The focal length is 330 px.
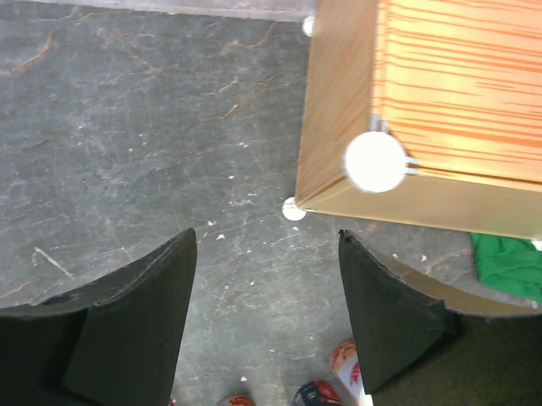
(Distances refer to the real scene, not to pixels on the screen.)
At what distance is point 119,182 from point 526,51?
1.548 ft

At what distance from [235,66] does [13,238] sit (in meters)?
0.405

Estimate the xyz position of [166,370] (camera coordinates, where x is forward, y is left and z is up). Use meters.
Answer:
(0.108, 0.034, -0.055)

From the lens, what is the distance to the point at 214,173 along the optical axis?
494 millimetres

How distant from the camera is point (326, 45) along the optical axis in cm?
39.6

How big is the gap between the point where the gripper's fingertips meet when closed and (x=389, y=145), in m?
0.097

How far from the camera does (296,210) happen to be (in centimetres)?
49.6

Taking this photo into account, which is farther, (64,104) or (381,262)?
(64,104)

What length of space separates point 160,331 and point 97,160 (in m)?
0.446

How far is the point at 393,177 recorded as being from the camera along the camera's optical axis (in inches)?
7.41

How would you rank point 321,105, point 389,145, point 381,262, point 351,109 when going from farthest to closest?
point 321,105, point 351,109, point 389,145, point 381,262

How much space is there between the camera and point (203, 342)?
1.523 feet

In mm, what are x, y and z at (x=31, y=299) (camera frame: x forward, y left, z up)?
(446, 326, -131)

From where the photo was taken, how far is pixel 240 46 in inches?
20.56

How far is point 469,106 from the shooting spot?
0.206m

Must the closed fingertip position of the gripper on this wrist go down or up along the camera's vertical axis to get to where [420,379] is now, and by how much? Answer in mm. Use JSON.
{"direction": "down", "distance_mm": 22}

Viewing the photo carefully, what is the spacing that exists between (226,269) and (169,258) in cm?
37.8

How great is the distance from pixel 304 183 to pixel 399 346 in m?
0.357

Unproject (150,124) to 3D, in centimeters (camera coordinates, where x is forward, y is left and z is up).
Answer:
(49.2, 18.0, 11.8)

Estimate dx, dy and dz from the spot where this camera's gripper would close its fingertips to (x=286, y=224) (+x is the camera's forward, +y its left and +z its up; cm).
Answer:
(34.8, -2.5, -1.4)

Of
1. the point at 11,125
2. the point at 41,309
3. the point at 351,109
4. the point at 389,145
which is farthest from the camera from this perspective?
the point at 11,125

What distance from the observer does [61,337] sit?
0.177ft

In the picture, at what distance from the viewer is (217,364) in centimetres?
46.3

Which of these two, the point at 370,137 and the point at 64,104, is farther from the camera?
the point at 64,104

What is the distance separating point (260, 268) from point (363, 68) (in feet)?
1.074

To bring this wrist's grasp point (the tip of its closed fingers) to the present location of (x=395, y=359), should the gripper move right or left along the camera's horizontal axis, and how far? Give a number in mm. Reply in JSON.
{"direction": "right", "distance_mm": 34}

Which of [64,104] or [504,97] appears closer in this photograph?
[504,97]
